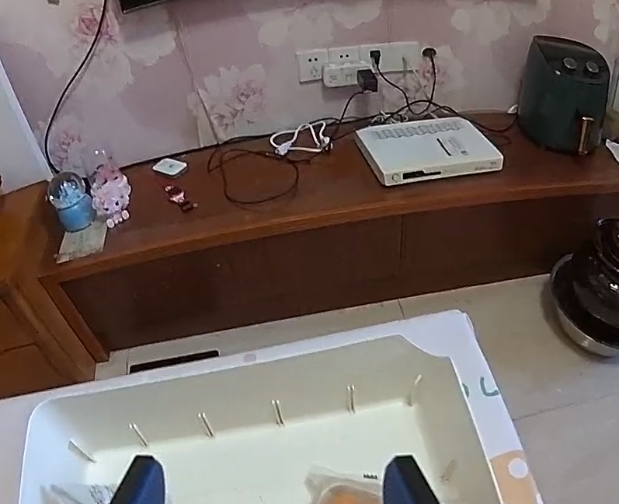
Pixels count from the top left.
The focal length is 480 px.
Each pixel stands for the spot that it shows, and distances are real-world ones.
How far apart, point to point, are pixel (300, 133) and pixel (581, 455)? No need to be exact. about 110 centimetres
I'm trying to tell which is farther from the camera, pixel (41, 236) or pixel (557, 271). pixel (557, 271)
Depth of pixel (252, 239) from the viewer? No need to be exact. about 106 centimetres
